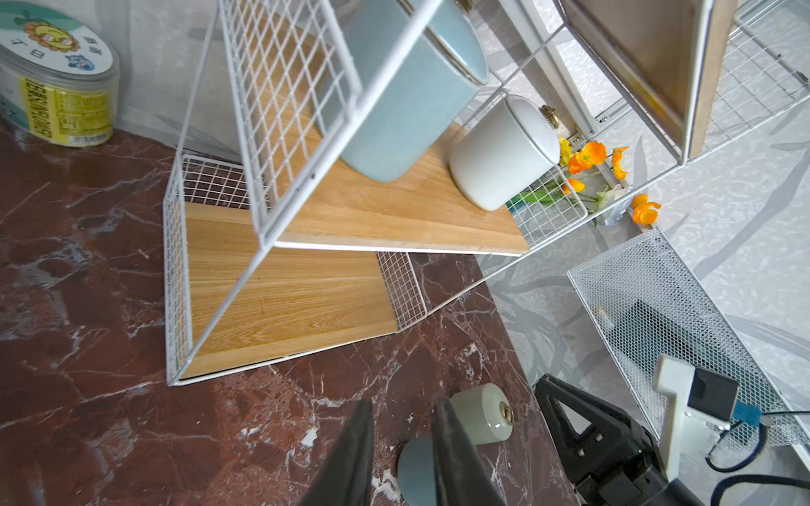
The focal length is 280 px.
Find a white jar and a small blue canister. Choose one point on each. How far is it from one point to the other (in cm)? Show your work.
White jar: at (507, 152), depth ≈ 24.7 cm
Small blue canister: at (437, 81), depth ≈ 14.8 cm
Difference in the image plane ≈ 7.3 cm
Depth difference = 24.7 - 14.8 = 9.9 cm
Total distance = sqrt(difference in the image plane^2 + depth difference^2) = sqrt(7.3^2 + 9.9^2) = 12.3 cm
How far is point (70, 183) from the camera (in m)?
0.285
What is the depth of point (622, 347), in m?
0.562
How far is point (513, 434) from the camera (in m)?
0.567
